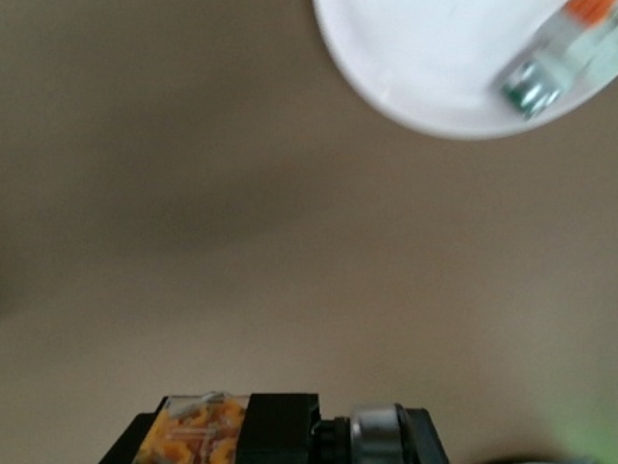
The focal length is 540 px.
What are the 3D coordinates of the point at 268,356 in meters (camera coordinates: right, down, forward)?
(-0.033, 0.101, 0.440)

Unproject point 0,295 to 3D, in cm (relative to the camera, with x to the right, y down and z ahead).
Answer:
(-22.7, 4.6, 39.9)

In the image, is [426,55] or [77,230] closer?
[426,55]

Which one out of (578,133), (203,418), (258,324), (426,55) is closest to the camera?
(203,418)

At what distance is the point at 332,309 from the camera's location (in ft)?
1.345

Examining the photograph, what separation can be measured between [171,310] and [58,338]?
0.098 m

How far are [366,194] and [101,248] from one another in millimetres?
185

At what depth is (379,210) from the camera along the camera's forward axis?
0.359m

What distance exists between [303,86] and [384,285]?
16.1 cm

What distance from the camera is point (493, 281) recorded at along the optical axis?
396 millimetres

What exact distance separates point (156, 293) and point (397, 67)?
0.764 ft

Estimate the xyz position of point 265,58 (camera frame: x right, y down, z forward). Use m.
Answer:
(-0.024, -0.096, 0.300)

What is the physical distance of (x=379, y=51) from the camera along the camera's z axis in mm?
293

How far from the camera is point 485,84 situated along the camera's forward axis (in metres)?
0.307

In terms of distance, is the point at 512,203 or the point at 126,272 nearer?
the point at 512,203

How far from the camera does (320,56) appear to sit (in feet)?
0.984

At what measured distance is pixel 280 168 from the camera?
340 mm

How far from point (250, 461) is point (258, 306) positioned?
284 mm

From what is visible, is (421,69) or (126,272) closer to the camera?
(421,69)

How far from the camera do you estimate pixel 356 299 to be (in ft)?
1.327

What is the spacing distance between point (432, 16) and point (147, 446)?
9.80 inches

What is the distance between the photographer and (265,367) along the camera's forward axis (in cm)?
44.8

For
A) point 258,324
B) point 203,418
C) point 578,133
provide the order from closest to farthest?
point 203,418
point 578,133
point 258,324
